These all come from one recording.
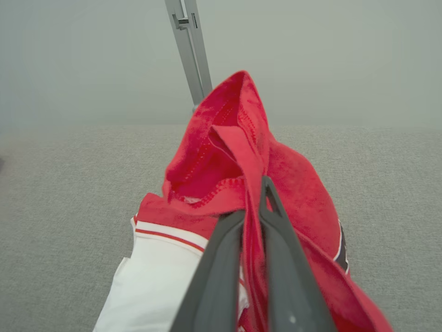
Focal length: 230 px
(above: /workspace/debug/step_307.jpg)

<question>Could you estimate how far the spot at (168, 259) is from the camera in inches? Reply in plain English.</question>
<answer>Relative to the camera, the spot at (168, 259) sits at a depth of 9.7 in.</answer>
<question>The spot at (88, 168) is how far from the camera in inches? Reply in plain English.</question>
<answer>Along the camera's viewing axis, the spot at (88, 168) is 15.8 in out.</answer>
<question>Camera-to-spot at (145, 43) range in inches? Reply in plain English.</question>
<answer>Measured from the camera, the spot at (145, 43) is 26.0 in away.</answer>
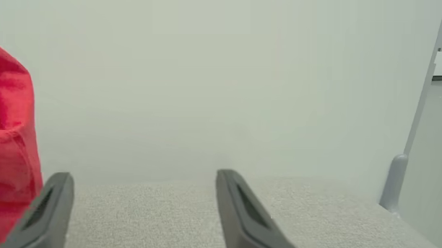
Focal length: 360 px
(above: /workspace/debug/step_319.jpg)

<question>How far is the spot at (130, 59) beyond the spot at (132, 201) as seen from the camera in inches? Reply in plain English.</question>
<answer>The range offset of the spot at (130, 59) beyond the spot at (132, 201) is 12.1 in.</answer>
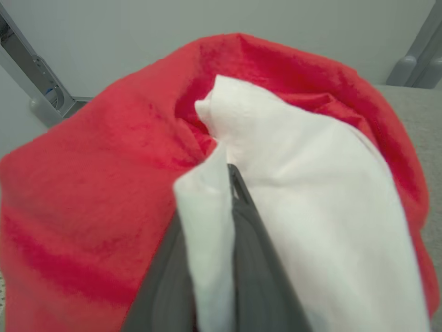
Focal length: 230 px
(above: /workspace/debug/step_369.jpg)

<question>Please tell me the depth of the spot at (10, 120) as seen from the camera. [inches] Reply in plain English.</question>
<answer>The range from the camera to the spot at (10, 120) is 16.0 in.</answer>
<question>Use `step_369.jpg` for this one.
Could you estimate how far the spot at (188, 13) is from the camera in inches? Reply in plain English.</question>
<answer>The camera sees the spot at (188, 13) at a depth of 18.8 in.</answer>
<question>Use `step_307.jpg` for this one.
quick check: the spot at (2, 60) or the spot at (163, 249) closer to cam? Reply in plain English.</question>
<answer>Measured from the camera, the closer of the spot at (2, 60) and the spot at (163, 249) is the spot at (163, 249).</answer>
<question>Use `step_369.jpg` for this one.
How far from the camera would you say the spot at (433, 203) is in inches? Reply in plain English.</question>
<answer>The depth of the spot at (433, 203) is 6.2 in.</answer>
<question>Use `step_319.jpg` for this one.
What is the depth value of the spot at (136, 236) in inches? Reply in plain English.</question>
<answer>The spot at (136, 236) appears at a camera distance of 14.0 in.</answer>
